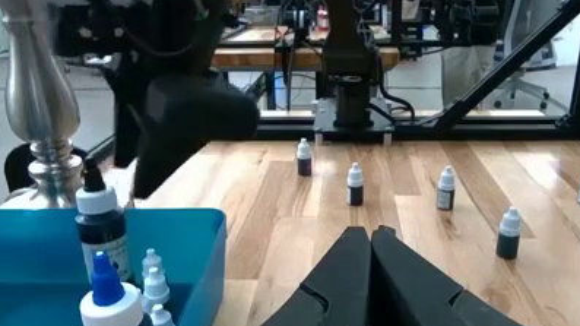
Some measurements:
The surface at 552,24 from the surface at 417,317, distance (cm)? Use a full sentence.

The estimated distance from the surface at 417,317 to the surface at 552,24 is 85.5 centimeters.

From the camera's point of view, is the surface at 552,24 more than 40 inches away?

no

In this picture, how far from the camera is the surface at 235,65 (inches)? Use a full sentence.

The camera is separated from the surface at 235,65 by 79.6 inches.

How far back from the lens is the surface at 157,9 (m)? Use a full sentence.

Relative to the camera, the surface at 157,9 sits at a depth of 0.316 meters.

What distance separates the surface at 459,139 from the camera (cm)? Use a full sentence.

The distance from the camera to the surface at 459,139 is 81.1 centimeters.

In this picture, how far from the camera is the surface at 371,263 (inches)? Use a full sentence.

The z-distance from the camera to the surface at 371,263 is 3.3 inches.

